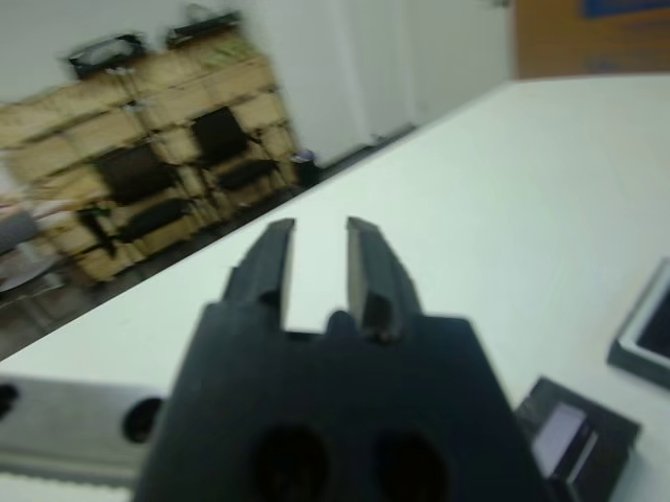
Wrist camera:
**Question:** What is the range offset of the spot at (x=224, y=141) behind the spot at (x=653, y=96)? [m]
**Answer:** Around 1.87 m, I think.

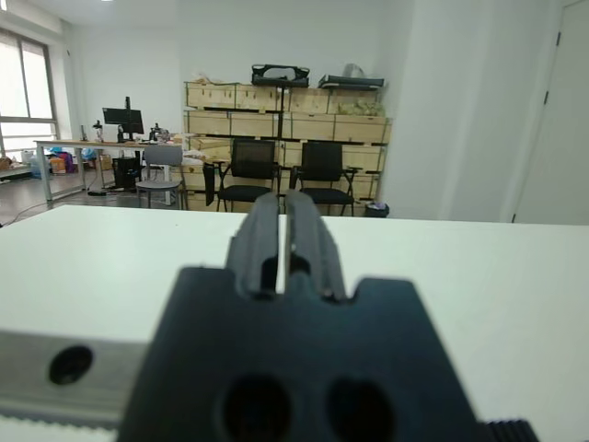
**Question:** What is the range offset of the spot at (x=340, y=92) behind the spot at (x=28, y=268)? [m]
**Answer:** Around 2.34 m, I think.

